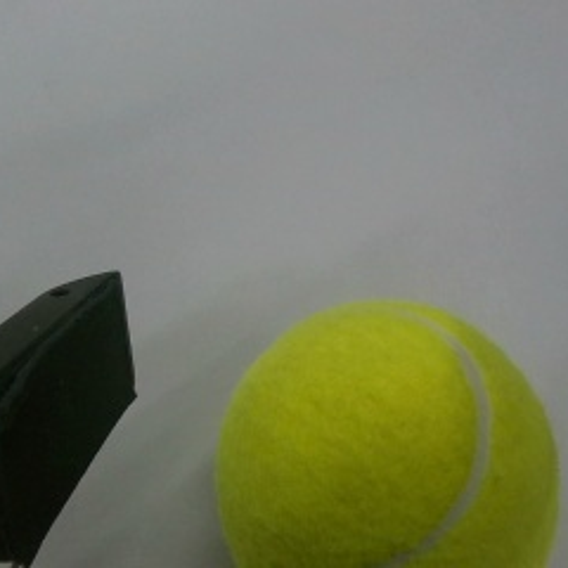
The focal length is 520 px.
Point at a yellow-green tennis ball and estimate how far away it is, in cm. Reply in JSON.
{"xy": [389, 457], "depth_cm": 7.5}
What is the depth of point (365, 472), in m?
0.075
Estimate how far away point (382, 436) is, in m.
0.077
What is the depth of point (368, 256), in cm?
16.8
